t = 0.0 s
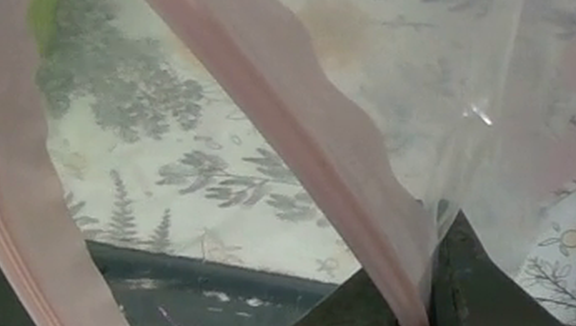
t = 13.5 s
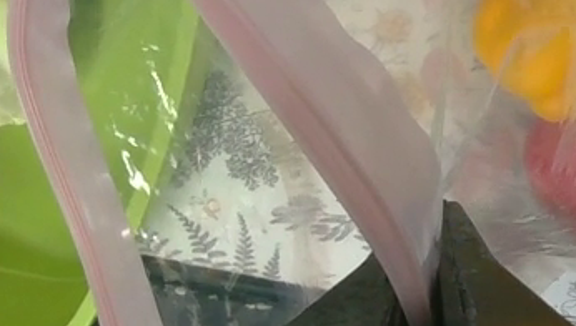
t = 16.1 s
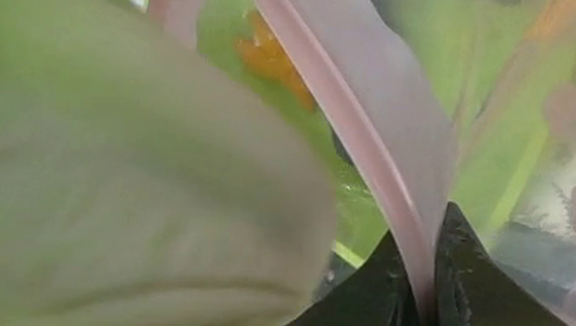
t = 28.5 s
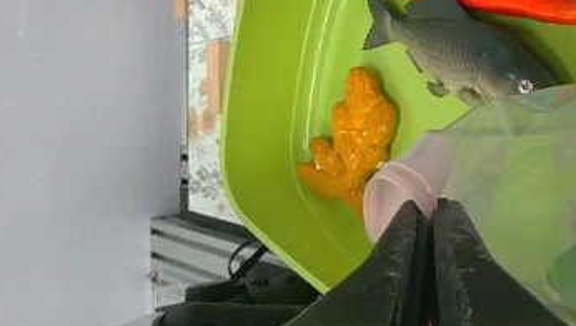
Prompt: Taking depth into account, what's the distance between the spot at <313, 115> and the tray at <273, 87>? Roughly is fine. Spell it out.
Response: four centimetres

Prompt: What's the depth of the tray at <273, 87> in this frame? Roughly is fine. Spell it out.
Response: sixty-five centimetres

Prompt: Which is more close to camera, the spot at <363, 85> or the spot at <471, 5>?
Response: the spot at <471, 5>

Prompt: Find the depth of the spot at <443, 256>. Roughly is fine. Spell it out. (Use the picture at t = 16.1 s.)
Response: eleven centimetres

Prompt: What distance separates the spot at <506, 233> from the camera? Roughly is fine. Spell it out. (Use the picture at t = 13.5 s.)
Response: thirty-six centimetres

